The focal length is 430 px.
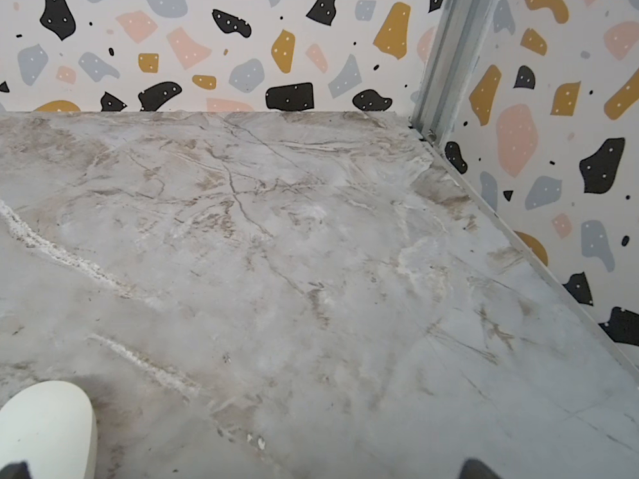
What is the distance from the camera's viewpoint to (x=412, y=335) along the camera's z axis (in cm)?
26.6

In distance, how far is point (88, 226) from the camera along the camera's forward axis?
0.284 meters

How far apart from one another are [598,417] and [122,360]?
247mm

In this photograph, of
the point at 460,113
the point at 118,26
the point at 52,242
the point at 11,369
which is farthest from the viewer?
the point at 460,113

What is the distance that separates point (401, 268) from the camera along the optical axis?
31.0 cm

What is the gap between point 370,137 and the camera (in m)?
0.460

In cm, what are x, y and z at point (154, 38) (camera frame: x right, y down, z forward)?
(-17.1, -19.4, 42.1)

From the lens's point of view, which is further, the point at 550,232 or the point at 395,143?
the point at 395,143

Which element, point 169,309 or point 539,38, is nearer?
point 169,309

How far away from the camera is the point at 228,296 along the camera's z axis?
0.259 metres

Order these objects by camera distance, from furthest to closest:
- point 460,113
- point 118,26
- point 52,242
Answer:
point 460,113, point 118,26, point 52,242

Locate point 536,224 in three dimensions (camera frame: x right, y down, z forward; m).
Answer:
(0.191, -0.013, 0.431)

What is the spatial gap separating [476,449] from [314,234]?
0.531 feet

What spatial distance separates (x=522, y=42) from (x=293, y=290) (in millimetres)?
328

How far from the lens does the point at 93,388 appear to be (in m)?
0.198

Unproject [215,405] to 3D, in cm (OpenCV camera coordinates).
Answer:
(-5.2, 7.6, 20.6)

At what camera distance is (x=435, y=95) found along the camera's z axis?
20.82 inches

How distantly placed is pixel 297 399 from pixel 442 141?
40.6 cm

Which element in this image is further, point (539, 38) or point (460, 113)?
point (460, 113)

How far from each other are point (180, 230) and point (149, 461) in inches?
6.12

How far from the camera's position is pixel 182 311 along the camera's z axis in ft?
0.801

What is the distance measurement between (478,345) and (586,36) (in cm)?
26.2

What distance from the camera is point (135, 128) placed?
1.307 feet
